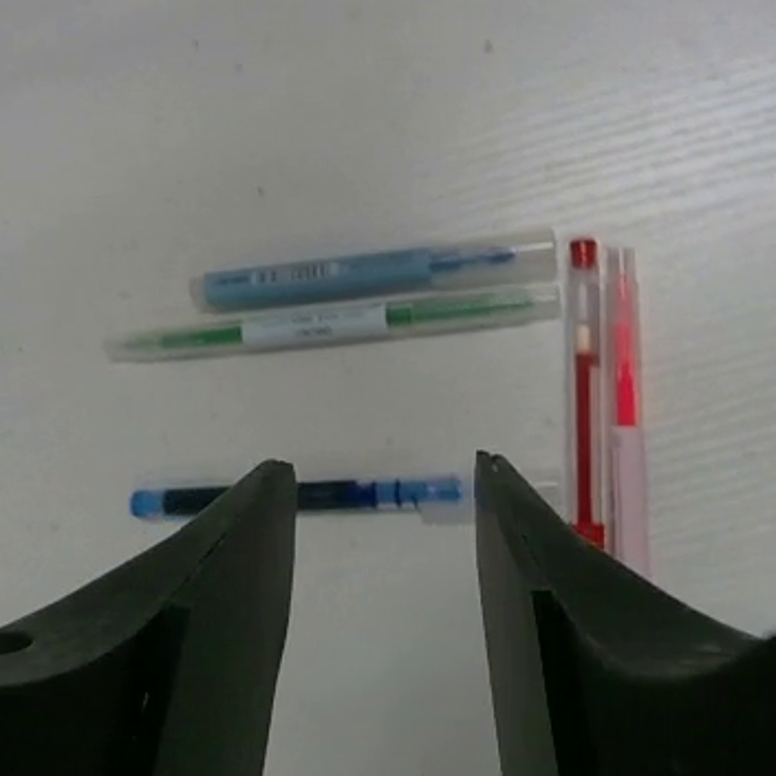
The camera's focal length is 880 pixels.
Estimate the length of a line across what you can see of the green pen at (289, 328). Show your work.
Actual span ≈ 15.2 cm
Edge pixels: (108, 347), (558, 302)
Span in the image = √((558 - 108)² + (347 - 302)²) = 452 px
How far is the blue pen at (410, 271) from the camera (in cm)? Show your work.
Actual span ≈ 11.7 cm
Edge pixels: (195, 298), (556, 253)
Span in the image = √((556 - 195)² + (298 - 253)²) = 364 px
Depth = focal length × actual span / span in the image = 880 × 11.7 / 364 = 28.3 cm
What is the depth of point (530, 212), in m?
0.268
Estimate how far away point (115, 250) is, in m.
0.301
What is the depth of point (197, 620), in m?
0.084
